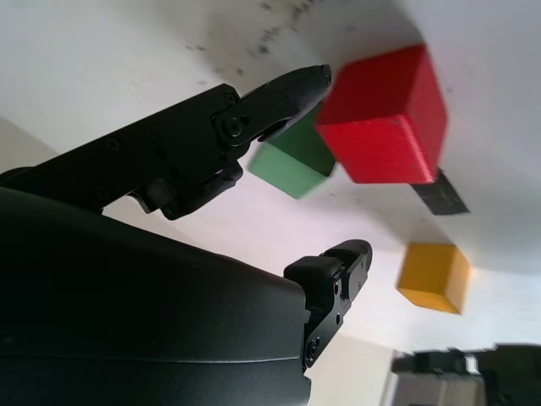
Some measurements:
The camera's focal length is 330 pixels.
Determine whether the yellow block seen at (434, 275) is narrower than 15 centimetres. yes
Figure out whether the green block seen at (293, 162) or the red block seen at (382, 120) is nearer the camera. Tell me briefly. The red block is nearer the lens.
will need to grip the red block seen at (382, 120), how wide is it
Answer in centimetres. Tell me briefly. Around 6.7 centimetres across.
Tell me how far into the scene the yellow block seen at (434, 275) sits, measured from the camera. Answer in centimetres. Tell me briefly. Estimated at 29.8 centimetres.
